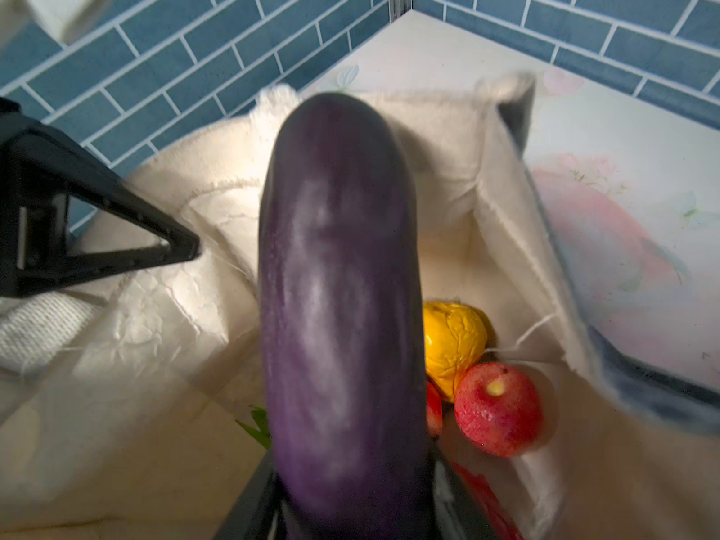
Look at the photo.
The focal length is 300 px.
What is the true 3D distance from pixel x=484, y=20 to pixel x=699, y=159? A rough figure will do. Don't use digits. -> Thirty-eight centimetres
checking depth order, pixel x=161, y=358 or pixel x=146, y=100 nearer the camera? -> Pixel x=161, y=358
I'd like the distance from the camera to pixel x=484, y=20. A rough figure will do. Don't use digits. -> Fifty-four centimetres
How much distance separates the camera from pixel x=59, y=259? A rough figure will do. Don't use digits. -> Thirteen centimetres
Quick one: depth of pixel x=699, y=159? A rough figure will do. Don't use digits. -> Thirty-seven centimetres
